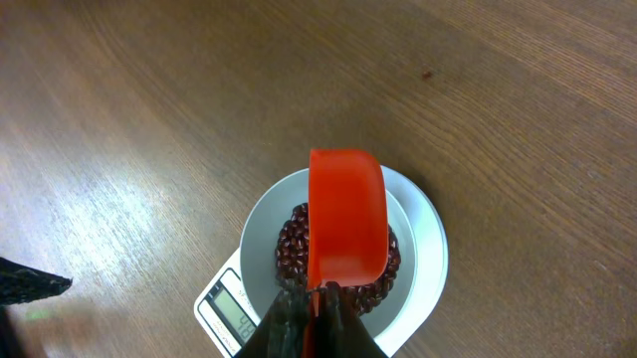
1. How far away from the viewer does the surface at x=233, y=222 sit? Roughly is fine. Don't use digits.
thirty-three centimetres
2. camera to the surface at x=530, y=164 distance pls
Roughly is fine. Don't use digits.
twenty-seven centimetres
3. Does the gap between the lens and the surface at x=250, y=102 exceed 50 centimetres? (yes/no)
no
4. Distance of the surface at x=161, y=228 from the lens? Roughly is fine. Don't use digits.
thirty-six centimetres
